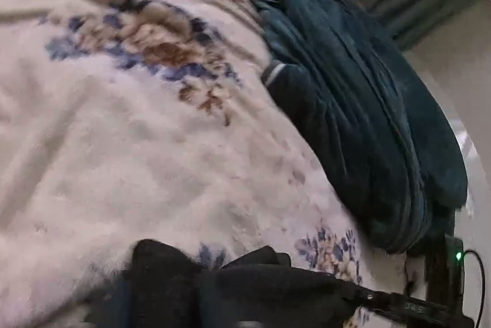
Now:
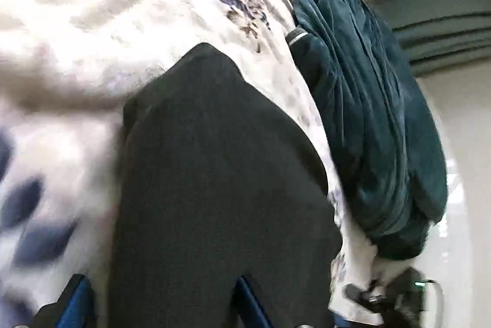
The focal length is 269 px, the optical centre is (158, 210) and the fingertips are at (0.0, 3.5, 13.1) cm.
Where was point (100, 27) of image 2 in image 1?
[20, 216]
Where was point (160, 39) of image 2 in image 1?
[94, 194]
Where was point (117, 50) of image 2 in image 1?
[44, 248]
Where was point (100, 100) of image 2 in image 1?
[36, 326]
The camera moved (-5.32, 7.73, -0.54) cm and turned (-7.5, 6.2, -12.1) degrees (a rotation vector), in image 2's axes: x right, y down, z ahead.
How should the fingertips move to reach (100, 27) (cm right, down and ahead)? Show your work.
Same point in image 1: (20, 216)
Lens distortion: too large to triangulate
Depth ≈ 12.9 cm
Right of the camera ≈ -3.4 cm
Down from the camera ≈ -10.8 cm
Offset = (right, down, depth) − fingertips = (-3.4, -10.8, 12.9) − (0.0, 3.5, 13.1) = (-3.4, -14.3, -0.2) cm
Would closing now pinch that exact spot? no
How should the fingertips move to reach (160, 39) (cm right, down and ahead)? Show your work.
Same point in image 1: (94, 194)
Lens distortion: too large to triangulate
Depth ≈ 15.6 cm
Right of the camera ≈ 0.2 cm
Down from the camera ≈ -11.6 cm
Offset = (right, down, depth) − fingertips = (0.2, -11.6, 15.6) − (0.0, 3.5, 13.1) = (0.2, -15.1, 2.5) cm
Would closing now pinch that exact spot? no
